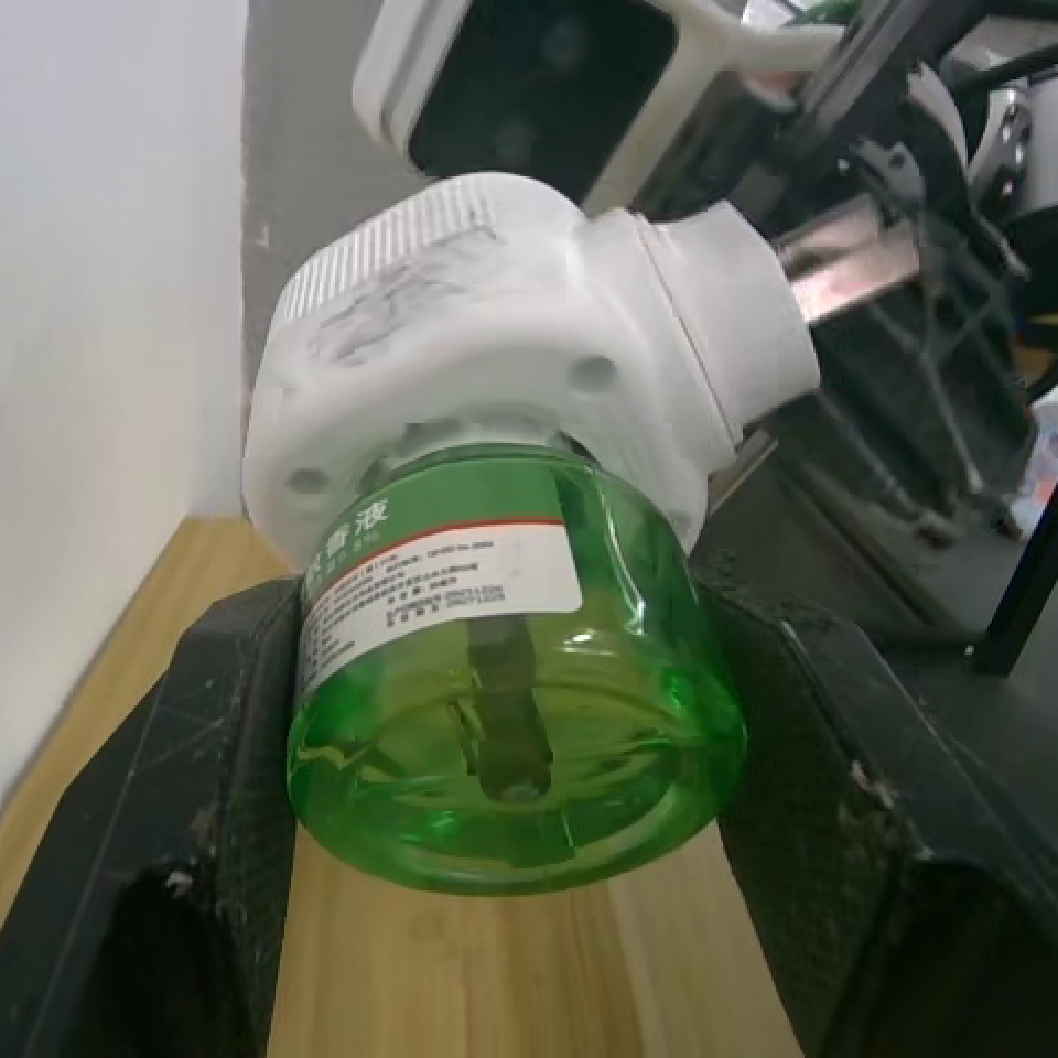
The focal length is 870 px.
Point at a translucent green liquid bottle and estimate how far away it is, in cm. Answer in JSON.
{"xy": [589, 710], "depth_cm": 6.9}
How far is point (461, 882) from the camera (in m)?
0.083
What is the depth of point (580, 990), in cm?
28.4
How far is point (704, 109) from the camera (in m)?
0.134
